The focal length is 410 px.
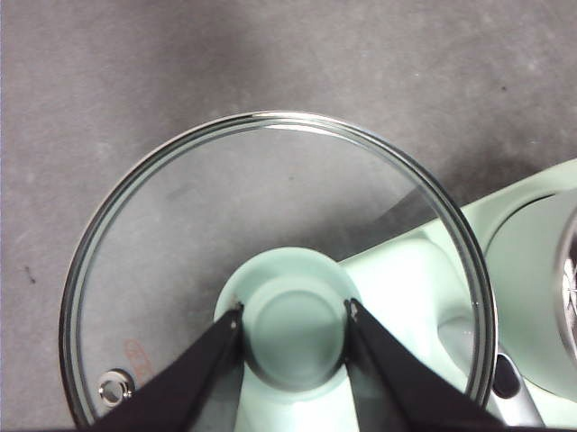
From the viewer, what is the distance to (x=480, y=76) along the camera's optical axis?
39.5 centimetres

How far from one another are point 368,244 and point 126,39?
288 mm

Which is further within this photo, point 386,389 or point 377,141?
point 377,141

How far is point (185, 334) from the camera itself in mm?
344

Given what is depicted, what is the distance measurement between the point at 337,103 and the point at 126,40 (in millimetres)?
201

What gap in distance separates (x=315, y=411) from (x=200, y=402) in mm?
177

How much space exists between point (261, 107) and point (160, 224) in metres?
0.139

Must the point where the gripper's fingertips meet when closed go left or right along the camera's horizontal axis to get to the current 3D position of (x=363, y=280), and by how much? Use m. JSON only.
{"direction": "right", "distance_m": 0.045}

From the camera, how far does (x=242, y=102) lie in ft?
1.233

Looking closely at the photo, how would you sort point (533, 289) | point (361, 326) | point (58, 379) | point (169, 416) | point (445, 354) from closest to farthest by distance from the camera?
point (169, 416)
point (361, 326)
point (533, 289)
point (445, 354)
point (58, 379)

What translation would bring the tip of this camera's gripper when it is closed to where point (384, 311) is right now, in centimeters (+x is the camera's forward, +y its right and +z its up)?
(14.7, 5.8, -3.3)

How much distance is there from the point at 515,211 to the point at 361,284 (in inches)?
5.67

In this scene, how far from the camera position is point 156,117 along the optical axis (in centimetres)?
36.7

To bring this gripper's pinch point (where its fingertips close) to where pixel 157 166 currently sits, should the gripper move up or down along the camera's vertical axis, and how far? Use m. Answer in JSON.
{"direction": "up", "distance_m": 0.049}

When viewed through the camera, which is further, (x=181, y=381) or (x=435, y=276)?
(x=435, y=276)

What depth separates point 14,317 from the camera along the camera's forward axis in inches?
13.19

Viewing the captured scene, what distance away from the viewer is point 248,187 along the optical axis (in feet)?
1.198

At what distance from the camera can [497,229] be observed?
1.034 ft

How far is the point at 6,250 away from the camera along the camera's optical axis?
0.342m

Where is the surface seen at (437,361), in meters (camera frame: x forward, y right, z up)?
(0.267, 0.092, -0.094)

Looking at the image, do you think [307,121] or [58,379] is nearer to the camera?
[307,121]

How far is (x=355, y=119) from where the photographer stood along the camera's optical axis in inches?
15.00

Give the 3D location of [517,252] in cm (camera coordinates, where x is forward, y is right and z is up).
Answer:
(27.3, 14.8, -2.4)

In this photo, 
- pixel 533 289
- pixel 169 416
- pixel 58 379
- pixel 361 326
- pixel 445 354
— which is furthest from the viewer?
pixel 58 379

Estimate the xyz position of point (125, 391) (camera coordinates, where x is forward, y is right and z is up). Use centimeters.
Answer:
(32.6, -13.4, -13.9)

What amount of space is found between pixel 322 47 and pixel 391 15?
0.076 m

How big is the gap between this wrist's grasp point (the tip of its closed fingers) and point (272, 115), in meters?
0.082
